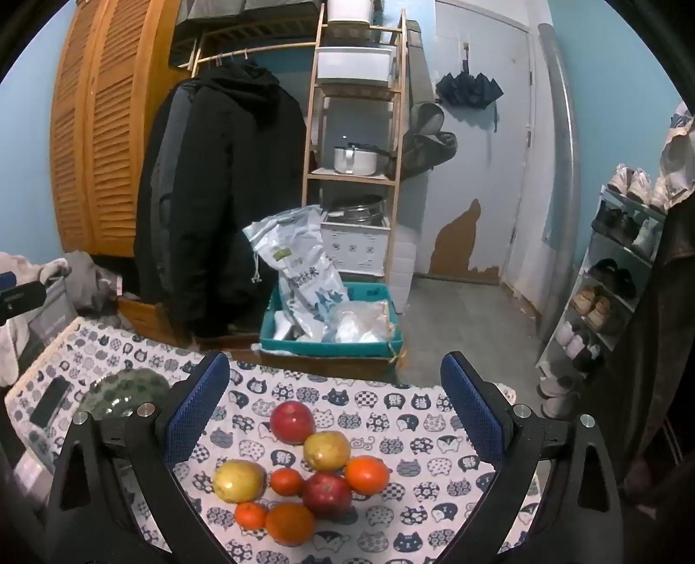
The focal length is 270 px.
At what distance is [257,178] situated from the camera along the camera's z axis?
26.38 inches

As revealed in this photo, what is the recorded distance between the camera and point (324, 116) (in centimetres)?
95.4

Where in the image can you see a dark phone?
(50, 401)

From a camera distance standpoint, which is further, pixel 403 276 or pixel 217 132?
pixel 403 276

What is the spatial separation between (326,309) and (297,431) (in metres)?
0.383

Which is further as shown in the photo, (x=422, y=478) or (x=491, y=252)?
(x=491, y=252)

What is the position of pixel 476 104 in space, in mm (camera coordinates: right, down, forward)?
(799, -1000, 1123)

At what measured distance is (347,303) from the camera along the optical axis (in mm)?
669

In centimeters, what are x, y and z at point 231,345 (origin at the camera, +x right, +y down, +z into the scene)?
(-36.8, 22.7, 88.0)

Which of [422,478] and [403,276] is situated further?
[403,276]

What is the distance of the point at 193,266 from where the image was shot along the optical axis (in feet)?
2.162

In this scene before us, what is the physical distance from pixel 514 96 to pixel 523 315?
1.428 m

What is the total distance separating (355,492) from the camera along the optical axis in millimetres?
304

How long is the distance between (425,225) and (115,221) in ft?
5.426

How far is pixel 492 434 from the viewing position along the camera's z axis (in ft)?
0.203

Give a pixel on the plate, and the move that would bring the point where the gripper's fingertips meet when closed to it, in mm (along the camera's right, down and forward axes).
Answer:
[124, 393], offset (-449, 202, 268)

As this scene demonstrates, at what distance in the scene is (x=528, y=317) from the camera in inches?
53.70

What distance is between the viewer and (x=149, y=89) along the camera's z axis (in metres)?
0.519

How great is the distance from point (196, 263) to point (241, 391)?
39.2 cm
